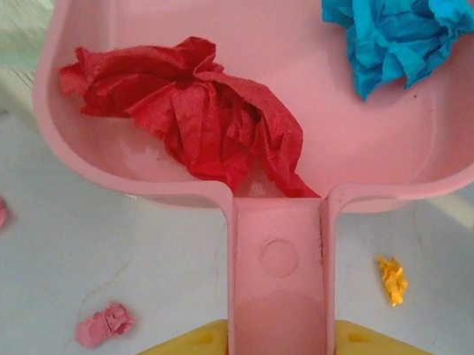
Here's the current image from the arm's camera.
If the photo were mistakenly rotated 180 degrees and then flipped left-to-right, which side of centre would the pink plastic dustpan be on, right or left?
right
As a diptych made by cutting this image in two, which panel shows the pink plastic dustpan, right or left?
right
